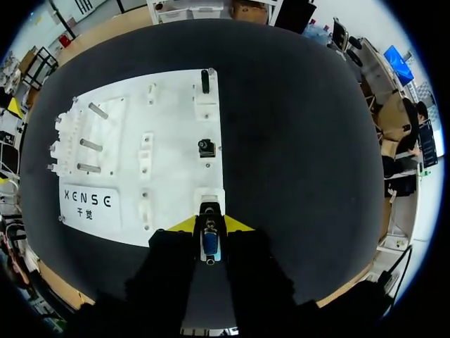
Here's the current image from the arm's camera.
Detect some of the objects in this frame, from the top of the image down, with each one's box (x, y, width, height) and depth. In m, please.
1. white assembly board: [51, 70, 174, 176], 0.171 m
2. metal rod: [89, 103, 19, 17], 0.138 m

